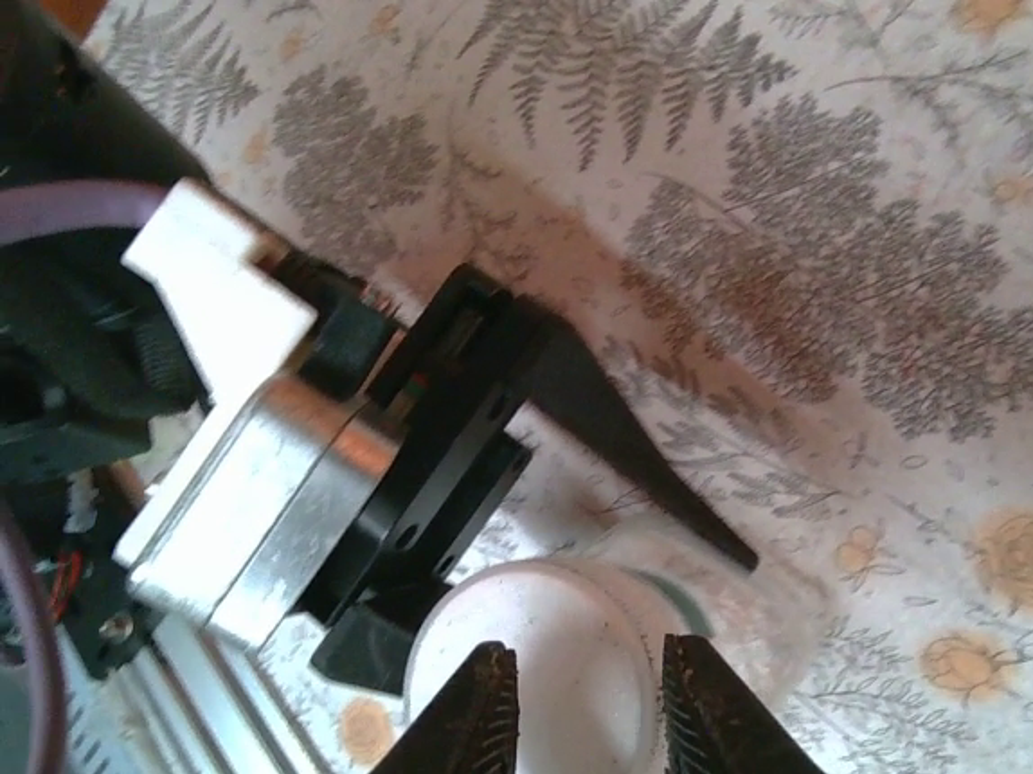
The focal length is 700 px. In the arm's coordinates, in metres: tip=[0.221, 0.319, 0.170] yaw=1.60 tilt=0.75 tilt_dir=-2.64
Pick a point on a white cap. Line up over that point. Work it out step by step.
White cap: at (542, 722)
Spot straight below the gripper: (593, 673)
Offset right in the picture ≈ -0.005 m
Offset up in the picture ≈ -0.006 m
Picture right, in the arm's axes = (cos(yaw), sin(yaw)) = (cos(1.60), sin(1.60)) = (-0.029, 1.000)
Picture up, in the arm's axes = (-sin(yaw), cos(yaw)) = (-1.000, -0.029)
Move = offset right · picture right + offset up · picture up = -0.005 · (-0.029, 1.000) + (-0.006) · (-1.000, -0.029) = (0.006, -0.005) m
Target = tip + move = (0.221, 0.319) + (0.006, -0.005) = (0.227, 0.314) m
Distance to move = √(0.006² + (-0.005)²) = 0.008 m
Lined up already (within 0.02 m)? 0.008 < 0.02, so yes
